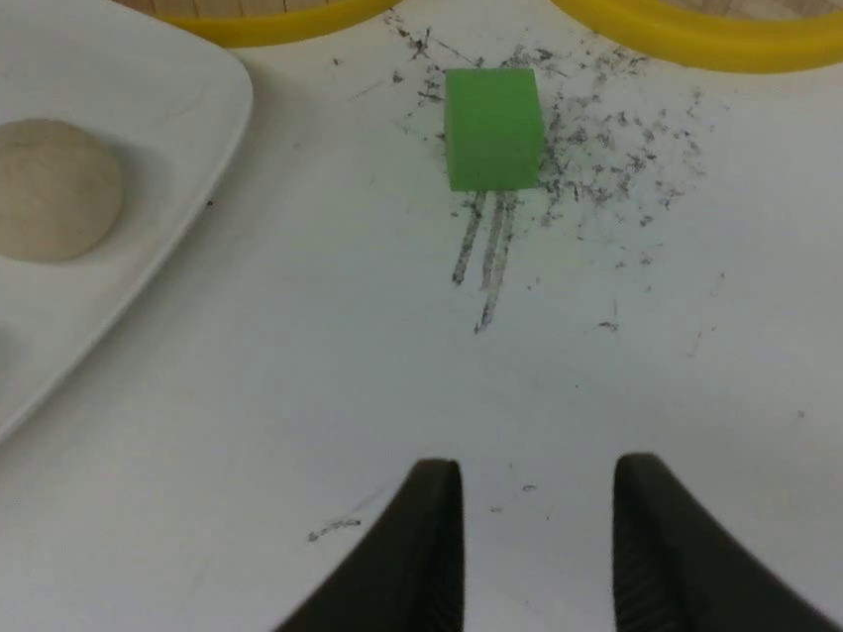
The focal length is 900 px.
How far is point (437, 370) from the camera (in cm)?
31.4
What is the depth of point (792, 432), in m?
0.312
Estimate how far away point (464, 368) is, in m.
0.315
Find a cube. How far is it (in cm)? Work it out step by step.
Pixel: (491, 95)
Endpoints: (494, 69), (494, 190)
Size in the image = 190 - 69 = 121 px
Physical size ~ 4.6 cm
Distance from the camera = focal length * physical size / size in the image = 900 * 4.6 / 121 = 34.2 cm
